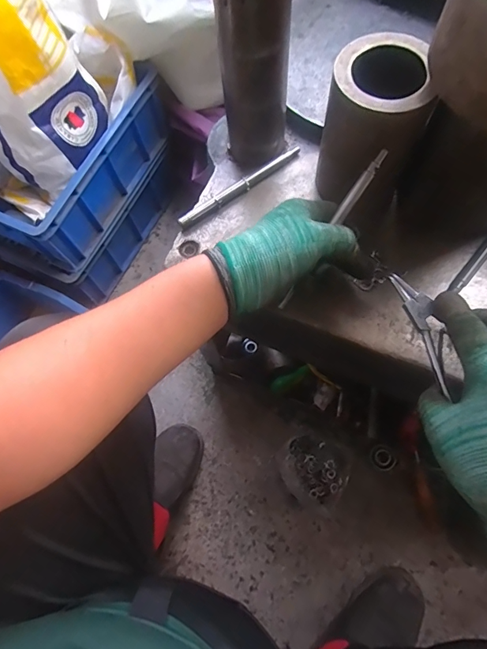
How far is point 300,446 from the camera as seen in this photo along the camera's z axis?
2.468 ft

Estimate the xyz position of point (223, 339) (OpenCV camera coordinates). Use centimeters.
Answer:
(-4.1, 3.0, 81.8)

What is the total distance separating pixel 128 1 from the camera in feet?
2.108

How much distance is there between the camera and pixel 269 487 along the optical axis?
76.3cm

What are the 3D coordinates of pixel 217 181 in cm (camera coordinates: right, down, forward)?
(-3.0, -16.5, 46.5)

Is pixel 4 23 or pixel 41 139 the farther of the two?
pixel 41 139

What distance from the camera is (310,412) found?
31.05 inches

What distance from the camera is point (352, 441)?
0.767 metres

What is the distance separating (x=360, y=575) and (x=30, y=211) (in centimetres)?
89.8

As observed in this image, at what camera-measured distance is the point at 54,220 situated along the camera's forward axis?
2.165ft

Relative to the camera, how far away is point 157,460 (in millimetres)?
732

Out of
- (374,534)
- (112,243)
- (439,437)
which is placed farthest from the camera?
(112,243)

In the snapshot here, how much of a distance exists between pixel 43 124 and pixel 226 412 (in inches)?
23.78

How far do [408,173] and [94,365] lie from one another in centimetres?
33.9

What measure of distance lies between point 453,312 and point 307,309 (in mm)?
134

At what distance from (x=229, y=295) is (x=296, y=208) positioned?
96 millimetres

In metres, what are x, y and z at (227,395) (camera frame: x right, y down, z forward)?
(-0.032, 0.145, 0.821)

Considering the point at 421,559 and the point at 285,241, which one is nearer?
the point at 285,241

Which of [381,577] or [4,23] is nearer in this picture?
[4,23]

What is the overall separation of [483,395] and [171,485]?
582 mm

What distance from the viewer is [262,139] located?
0.440 metres

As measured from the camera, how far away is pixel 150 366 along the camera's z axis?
314mm

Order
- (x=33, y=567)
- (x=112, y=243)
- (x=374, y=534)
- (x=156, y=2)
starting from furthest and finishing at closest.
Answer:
(x=112, y=243), (x=374, y=534), (x=156, y=2), (x=33, y=567)
